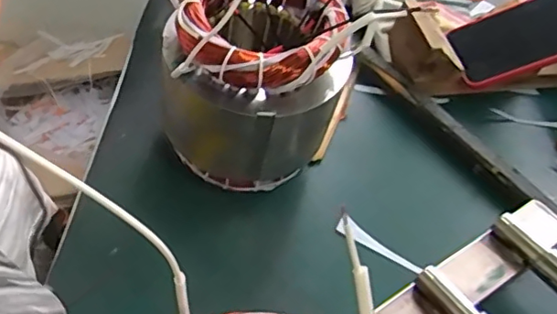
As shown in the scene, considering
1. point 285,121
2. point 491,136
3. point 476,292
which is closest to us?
point 285,121

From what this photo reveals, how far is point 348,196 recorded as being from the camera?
1.776 feet

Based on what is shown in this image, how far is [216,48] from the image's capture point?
0.400m

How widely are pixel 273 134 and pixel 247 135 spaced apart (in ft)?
0.067

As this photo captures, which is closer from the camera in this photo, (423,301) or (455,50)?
(423,301)

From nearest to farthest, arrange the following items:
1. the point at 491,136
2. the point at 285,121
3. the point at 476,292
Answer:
the point at 285,121, the point at 476,292, the point at 491,136

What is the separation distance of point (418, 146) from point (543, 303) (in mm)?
175

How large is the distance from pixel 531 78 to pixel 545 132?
0.063 meters

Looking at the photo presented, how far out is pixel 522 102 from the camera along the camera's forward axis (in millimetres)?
672

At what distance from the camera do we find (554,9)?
0.642 meters

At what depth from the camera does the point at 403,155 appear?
59.1 centimetres

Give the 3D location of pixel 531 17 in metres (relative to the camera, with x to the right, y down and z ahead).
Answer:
(0.255, -0.148, 0.645)

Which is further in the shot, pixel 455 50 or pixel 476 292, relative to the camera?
pixel 455 50

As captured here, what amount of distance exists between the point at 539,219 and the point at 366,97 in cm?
19.3

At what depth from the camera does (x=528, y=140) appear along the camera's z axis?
24.94 inches

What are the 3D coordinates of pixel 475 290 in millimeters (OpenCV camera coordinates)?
(143, 101, 477)

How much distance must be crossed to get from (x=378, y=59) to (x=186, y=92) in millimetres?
275

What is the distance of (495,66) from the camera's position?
24.01 inches

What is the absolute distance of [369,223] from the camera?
1.720 ft

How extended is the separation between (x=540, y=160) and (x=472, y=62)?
0.376 feet

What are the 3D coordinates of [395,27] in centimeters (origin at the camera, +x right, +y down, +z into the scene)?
(11.8, -14.0, 62.9)

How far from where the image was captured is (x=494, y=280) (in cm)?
48.8
